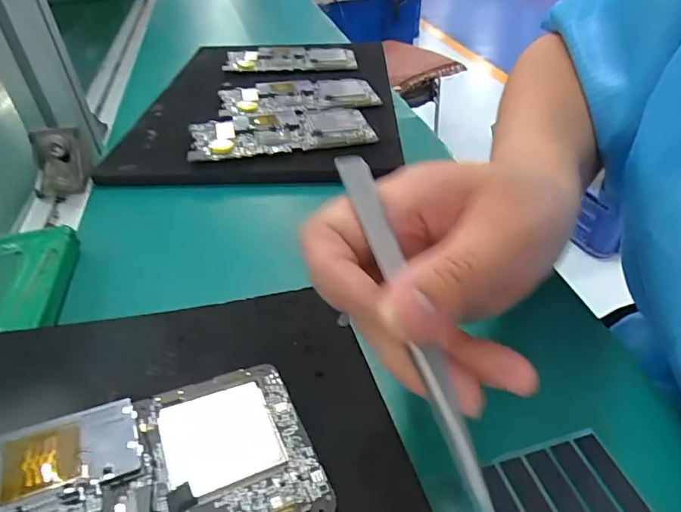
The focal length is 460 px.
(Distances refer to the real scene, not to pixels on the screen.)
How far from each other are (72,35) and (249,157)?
0.652m

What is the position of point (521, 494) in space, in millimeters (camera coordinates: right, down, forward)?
(73, 97, 187)

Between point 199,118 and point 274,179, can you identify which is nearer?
point 274,179

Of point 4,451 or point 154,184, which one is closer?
point 4,451

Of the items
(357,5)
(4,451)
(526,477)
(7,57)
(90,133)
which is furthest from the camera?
(357,5)

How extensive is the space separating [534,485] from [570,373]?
0.071 meters

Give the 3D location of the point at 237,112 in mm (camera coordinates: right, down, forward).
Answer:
(-94, -131, 421)

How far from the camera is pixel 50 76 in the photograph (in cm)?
33.9

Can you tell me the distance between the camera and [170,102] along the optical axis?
0.455 metres

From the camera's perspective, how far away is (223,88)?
1.543 feet

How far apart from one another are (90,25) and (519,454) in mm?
934

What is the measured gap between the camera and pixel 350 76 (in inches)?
19.76

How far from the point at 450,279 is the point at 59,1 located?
909 mm

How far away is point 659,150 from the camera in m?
0.212

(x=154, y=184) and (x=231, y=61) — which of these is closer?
(x=154, y=184)

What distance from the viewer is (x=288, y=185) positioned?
361 mm

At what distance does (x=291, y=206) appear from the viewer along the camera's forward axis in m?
0.367

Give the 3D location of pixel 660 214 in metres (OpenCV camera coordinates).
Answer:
(0.148, -0.019, 0.213)

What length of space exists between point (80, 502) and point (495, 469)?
158mm

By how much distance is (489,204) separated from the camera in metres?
0.162

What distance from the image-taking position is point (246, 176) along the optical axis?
362 mm

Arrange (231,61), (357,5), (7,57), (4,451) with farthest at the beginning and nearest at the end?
(357,5), (231,61), (7,57), (4,451)

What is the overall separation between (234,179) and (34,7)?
0.175 meters
